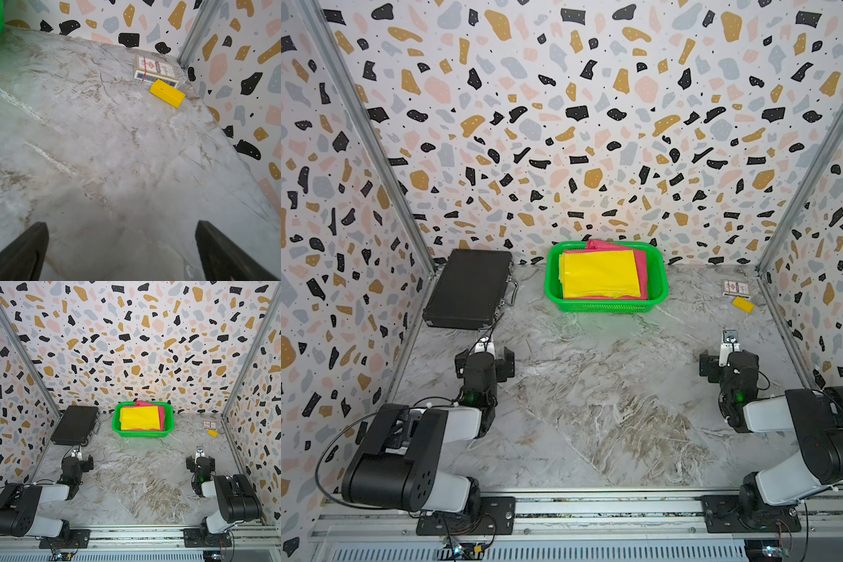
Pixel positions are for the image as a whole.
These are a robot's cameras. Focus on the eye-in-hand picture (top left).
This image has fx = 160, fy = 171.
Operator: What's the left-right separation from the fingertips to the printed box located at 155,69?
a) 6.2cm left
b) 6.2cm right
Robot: b)
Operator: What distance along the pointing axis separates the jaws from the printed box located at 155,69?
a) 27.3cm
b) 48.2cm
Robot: a)
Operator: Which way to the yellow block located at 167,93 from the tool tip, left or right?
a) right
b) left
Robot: a)
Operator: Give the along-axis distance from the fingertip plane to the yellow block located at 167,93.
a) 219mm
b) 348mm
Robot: a)
